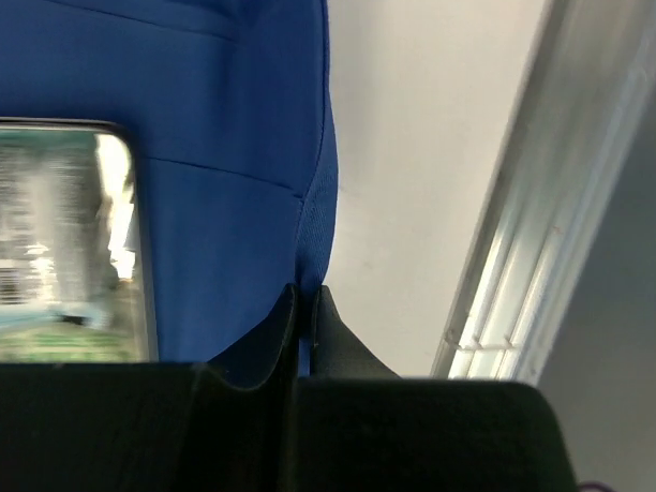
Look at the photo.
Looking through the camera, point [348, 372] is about 7.6 centimetres away.
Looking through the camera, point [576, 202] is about 31.2 centimetres away.
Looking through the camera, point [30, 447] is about 3.0 centimetres away.
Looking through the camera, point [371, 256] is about 28.1 centimetres away.
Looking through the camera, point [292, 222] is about 24.3 centimetres away.
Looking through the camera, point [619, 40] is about 28.2 centimetres away.
